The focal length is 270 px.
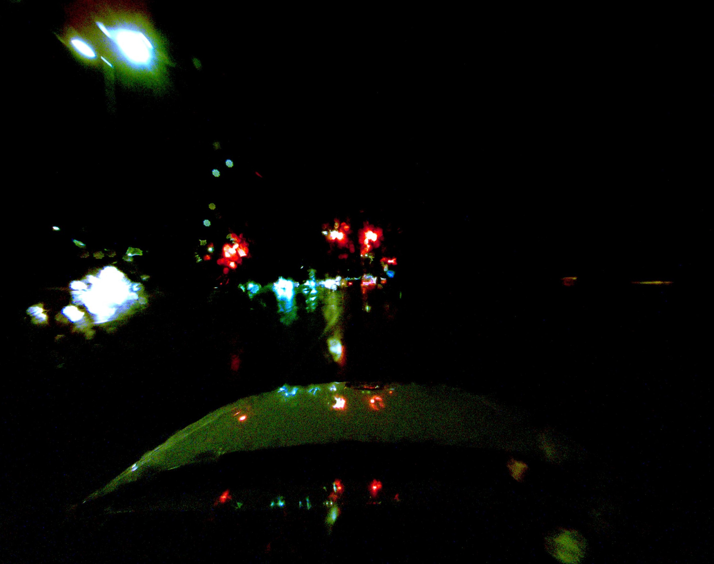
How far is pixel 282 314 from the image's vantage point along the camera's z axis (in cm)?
1191

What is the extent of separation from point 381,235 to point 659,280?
85.8 feet

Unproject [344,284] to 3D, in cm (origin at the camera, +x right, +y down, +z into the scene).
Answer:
(-270, 61, 4028)

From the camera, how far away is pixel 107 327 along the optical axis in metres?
8.11

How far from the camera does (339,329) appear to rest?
8124 mm

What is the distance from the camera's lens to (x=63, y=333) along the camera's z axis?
7112 mm

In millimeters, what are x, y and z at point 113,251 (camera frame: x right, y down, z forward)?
(-8170, -926, 8785)

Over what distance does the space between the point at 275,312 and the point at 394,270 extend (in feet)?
58.7

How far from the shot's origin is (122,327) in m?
8.19

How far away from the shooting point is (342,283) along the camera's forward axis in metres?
40.4

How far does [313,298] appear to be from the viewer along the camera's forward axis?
3821cm

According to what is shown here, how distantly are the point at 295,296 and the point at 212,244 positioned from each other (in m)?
19.0

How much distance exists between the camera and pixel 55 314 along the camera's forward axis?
12644 mm

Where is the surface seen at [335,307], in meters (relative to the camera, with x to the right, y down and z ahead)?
(-1.45, 1.47, 14.52)

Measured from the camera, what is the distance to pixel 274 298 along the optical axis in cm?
2180
